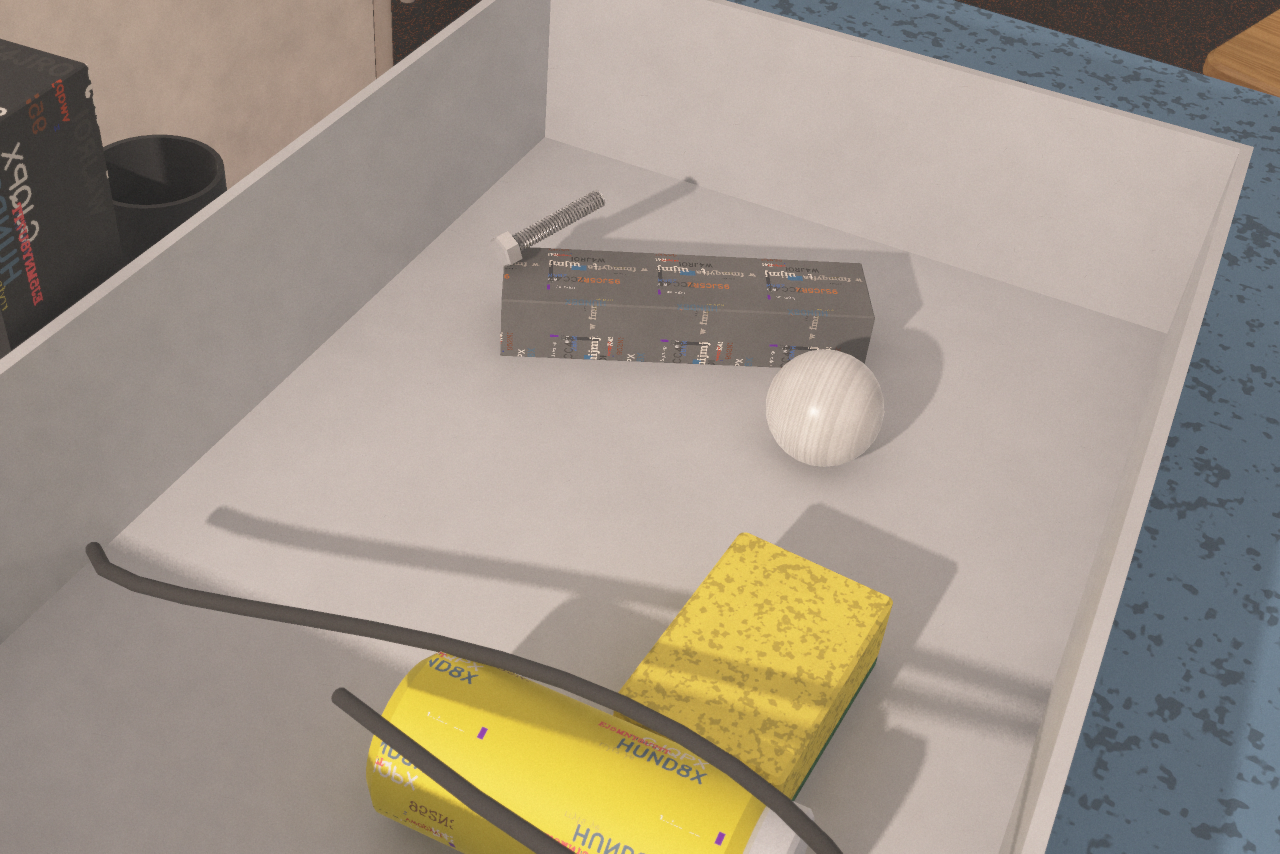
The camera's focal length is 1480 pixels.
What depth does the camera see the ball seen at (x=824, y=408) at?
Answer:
67.8cm
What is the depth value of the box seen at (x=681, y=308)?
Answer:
74.3cm
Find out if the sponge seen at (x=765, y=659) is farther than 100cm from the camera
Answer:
No
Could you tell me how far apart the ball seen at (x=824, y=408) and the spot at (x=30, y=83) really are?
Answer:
35.5cm
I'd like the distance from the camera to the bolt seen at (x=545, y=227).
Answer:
75.7cm
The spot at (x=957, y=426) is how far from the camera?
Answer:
74.6cm
